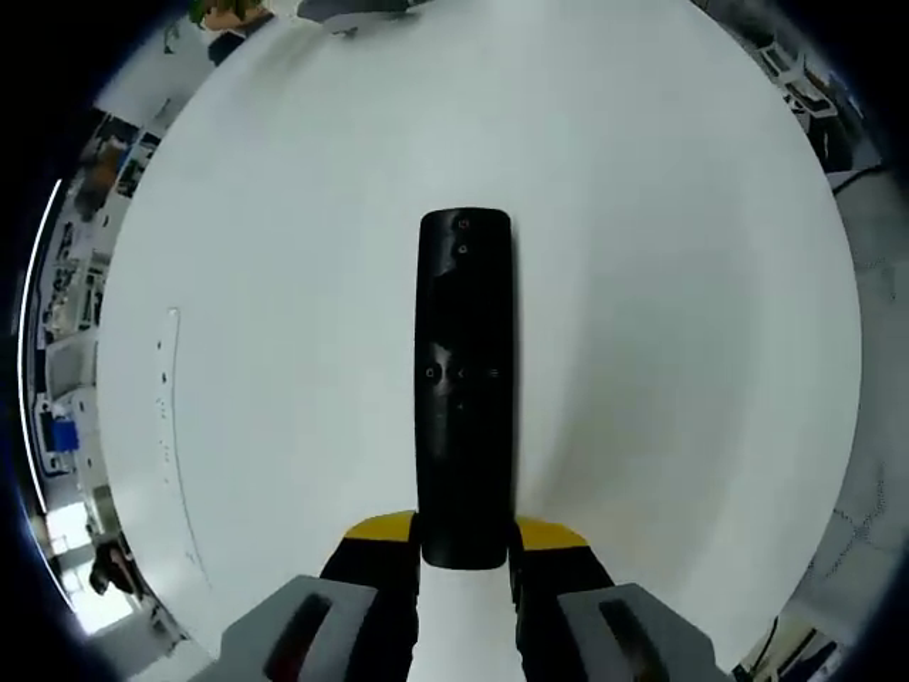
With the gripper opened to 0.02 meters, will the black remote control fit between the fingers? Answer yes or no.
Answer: no
